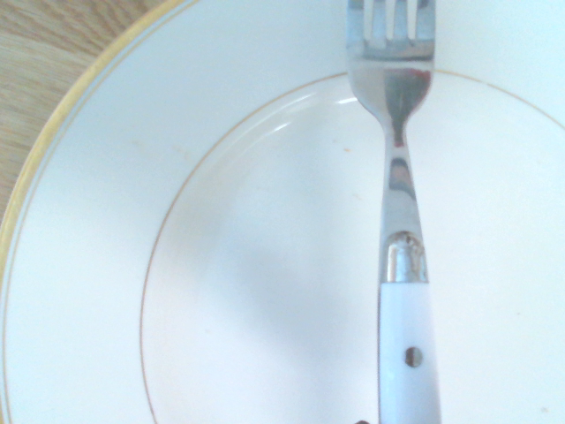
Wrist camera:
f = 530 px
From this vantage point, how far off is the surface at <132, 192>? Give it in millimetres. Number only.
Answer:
179
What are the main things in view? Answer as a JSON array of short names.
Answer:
["fork", "plate", "wooden surface"]
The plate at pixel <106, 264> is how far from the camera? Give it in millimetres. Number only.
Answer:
174
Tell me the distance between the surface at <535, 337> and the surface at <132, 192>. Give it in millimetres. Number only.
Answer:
146
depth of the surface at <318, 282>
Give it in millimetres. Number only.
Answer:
189
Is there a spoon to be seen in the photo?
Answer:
no, there isn't
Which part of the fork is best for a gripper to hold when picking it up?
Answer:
its white handle
